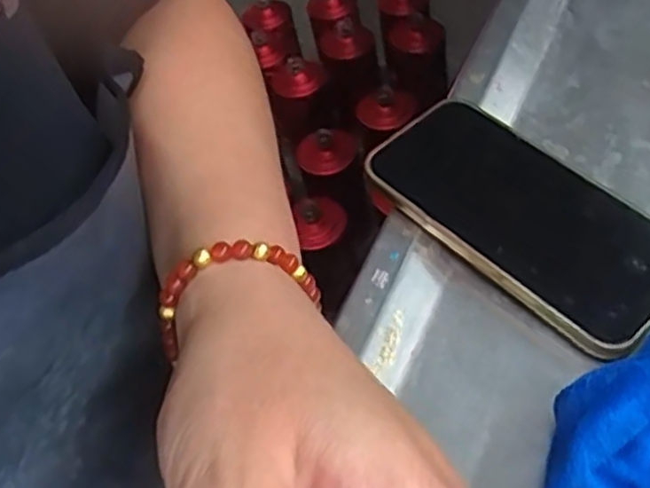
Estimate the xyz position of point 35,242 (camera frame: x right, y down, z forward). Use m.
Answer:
(-0.071, 0.000, 0.175)

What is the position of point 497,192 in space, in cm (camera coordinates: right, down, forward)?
(8.4, -2.5, 33.7)

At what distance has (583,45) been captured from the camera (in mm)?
426

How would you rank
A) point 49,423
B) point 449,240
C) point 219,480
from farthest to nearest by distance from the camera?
point 449,240 > point 49,423 > point 219,480

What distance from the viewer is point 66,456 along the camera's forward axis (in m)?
0.235

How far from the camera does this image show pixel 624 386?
243 millimetres

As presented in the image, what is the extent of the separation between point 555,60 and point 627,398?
247mm

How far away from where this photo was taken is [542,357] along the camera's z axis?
311 mm

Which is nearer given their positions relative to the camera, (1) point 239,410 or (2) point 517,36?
(1) point 239,410

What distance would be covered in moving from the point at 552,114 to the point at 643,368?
18.6cm

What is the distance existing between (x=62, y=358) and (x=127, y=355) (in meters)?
0.047

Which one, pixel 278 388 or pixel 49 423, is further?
pixel 49 423

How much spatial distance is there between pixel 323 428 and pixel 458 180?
205 millimetres

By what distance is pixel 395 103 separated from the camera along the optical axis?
978 millimetres

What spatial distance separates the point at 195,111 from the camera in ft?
0.917

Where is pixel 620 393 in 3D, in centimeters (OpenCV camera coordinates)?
(10.4, 5.3, 24.1)

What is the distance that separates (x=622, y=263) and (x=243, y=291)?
0.633ft

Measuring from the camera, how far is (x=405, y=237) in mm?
352

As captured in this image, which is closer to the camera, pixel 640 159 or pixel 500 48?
pixel 640 159

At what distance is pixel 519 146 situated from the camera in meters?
0.362

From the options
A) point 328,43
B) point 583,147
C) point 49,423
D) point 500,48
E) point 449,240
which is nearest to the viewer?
point 49,423

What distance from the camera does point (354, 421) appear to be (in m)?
0.167
